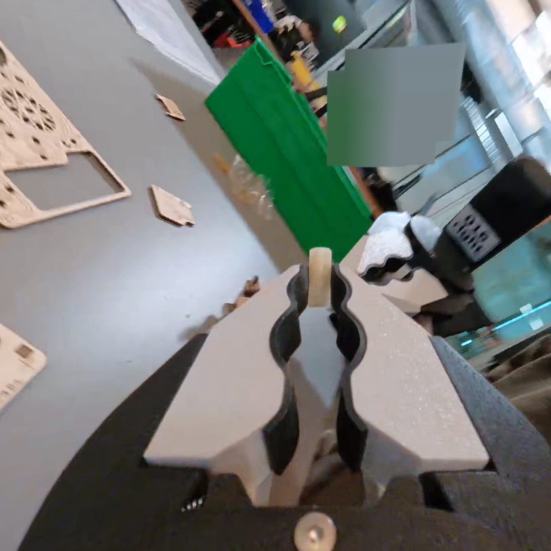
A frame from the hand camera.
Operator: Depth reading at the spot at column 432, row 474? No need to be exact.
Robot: Approx. 6cm.
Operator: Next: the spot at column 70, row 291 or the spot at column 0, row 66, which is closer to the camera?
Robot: The spot at column 70, row 291.
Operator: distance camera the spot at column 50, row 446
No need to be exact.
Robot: Approx. 13cm.
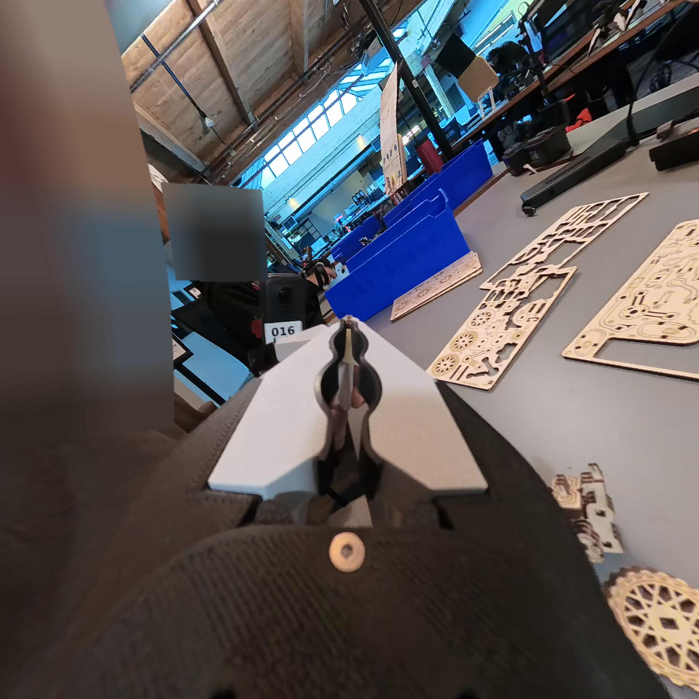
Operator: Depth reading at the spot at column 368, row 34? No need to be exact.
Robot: Approx. 467cm.
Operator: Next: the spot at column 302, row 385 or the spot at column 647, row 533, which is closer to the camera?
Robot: The spot at column 302, row 385.
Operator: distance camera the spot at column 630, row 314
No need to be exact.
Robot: Approx. 22cm.
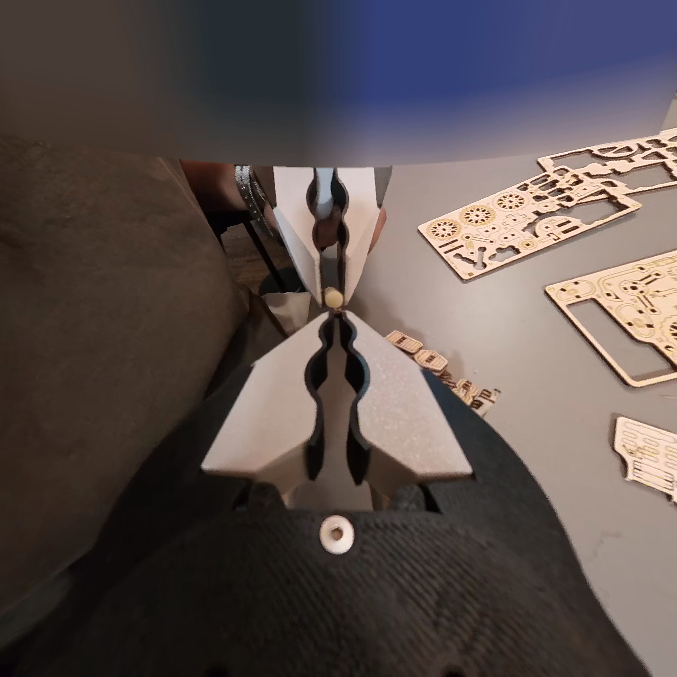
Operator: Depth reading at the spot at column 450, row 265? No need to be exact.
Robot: Approx. 26cm.
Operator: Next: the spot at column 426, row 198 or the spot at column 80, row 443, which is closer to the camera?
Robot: The spot at column 80, row 443.
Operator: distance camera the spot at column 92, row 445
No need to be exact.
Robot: Approx. 13cm.
